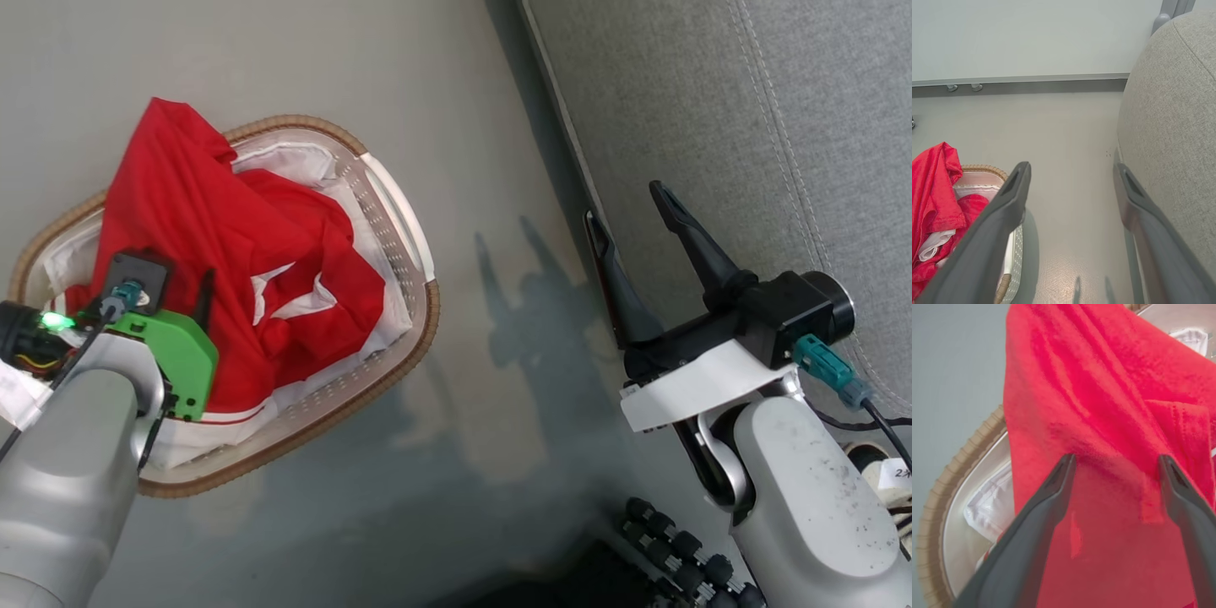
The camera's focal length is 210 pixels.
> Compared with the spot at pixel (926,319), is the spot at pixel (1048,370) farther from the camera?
no
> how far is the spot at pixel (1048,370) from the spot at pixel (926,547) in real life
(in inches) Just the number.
4.4
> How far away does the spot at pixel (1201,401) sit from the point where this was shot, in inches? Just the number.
4.0
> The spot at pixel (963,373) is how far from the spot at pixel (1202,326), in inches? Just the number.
11.9
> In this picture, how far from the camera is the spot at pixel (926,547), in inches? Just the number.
4.8
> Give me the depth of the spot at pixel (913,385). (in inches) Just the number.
13.0
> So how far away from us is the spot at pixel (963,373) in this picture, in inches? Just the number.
12.4
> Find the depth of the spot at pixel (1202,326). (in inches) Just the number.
5.9
